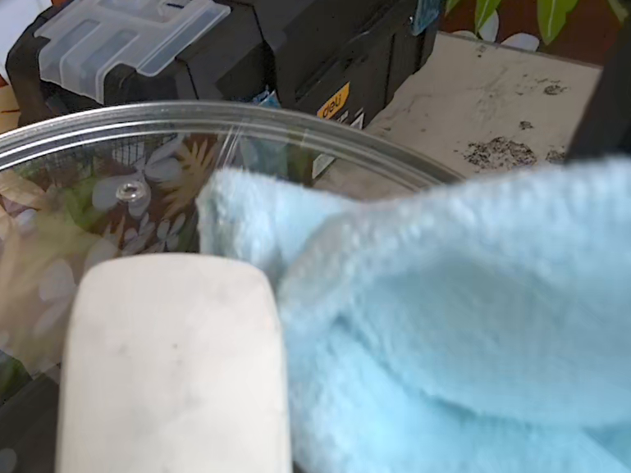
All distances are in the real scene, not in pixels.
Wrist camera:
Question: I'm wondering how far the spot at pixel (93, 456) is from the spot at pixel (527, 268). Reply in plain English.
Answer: Straight-line distance, the spot at pixel (527, 268) to the spot at pixel (93, 456): 68mm.

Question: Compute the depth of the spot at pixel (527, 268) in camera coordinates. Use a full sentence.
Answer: The distance between the camera and the spot at pixel (527, 268) comes out to 84mm.

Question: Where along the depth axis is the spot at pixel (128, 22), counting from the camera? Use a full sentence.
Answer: The distance between the camera and the spot at pixel (128, 22) comes out to 390mm.

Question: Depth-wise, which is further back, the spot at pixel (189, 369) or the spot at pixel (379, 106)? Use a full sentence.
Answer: Of the spot at pixel (189, 369) and the spot at pixel (379, 106), the more distant from the viewpoint is the spot at pixel (379, 106).

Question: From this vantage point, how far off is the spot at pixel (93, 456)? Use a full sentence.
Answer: In this image, the depth of the spot at pixel (93, 456) is roughly 78mm.

